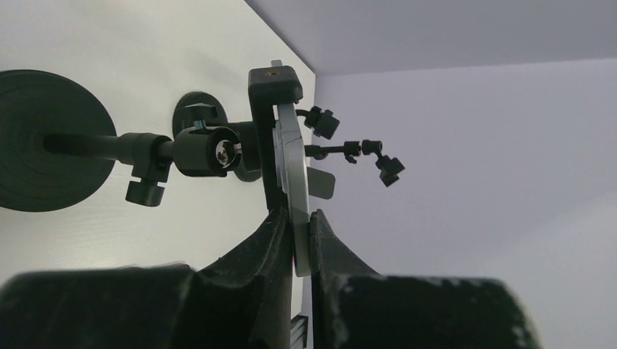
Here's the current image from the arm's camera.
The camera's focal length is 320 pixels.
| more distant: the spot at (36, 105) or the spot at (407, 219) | the spot at (407, 219) |
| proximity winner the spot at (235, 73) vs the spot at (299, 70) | the spot at (235, 73) |
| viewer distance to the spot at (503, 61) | 81 cm |
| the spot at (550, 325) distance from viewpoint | 75 cm |
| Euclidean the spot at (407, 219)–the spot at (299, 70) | 50 cm |
